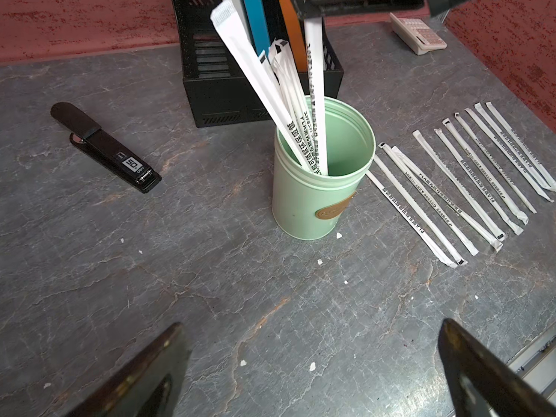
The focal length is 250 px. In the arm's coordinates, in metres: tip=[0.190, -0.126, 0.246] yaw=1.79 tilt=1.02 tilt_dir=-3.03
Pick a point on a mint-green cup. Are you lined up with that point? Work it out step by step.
Mint-green cup: pixel (311, 198)
Where the gripper would land if it went straight down: (280, 347)
Error right in the image ≈ 0.020 m
Error up in the image ≈ 0.125 m
Image right, in the arm's axes = (cos(yaw), sin(yaw)) = (cos(1.79), sin(1.79)) = (-0.217, 0.976)
Image up, in the arm's axes = (-sin(yaw), cos(yaw)) = (-0.976, -0.217)
Move = error right * image right + error up * image up = 0.020 * (-0.217, 0.976) + 0.125 * (-0.976, -0.217) = (-0.126, -0.008) m
New position = tip + move = (0.190, -0.126) + (-0.126, -0.008) = (0.064, -0.134) m
Distance to move = sqrt((-0.126)^2 + (-0.008)^2) = 0.126 m
Lined up (within 0.02 m)? 0.126 >= 0.02, so no
